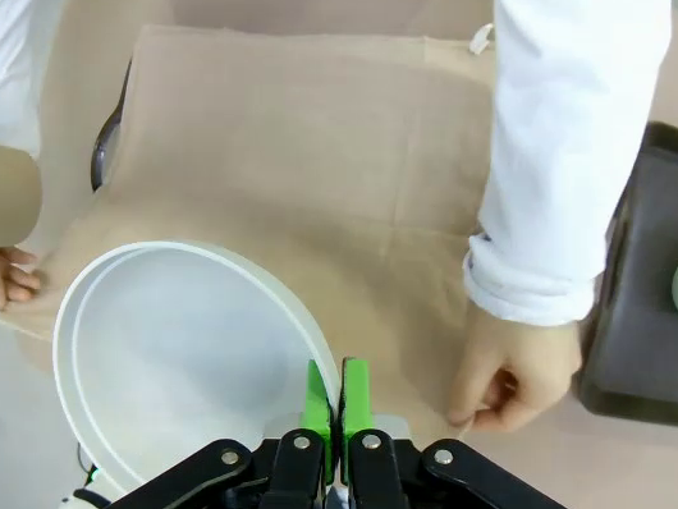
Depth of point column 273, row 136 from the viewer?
451 mm
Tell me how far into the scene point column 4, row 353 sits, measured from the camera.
1690 mm
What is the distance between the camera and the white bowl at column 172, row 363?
175 mm
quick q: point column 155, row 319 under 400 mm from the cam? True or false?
true
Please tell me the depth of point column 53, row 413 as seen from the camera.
1655 mm
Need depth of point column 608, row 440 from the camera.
414 mm
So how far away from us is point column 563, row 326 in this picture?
266 mm
